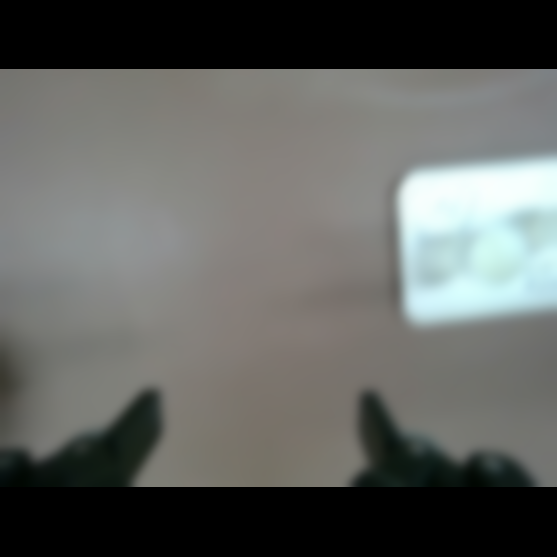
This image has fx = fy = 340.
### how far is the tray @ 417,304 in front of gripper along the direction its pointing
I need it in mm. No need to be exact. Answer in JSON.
{"answer_mm": 341}

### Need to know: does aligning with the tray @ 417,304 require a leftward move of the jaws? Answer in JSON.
{"answer": false}

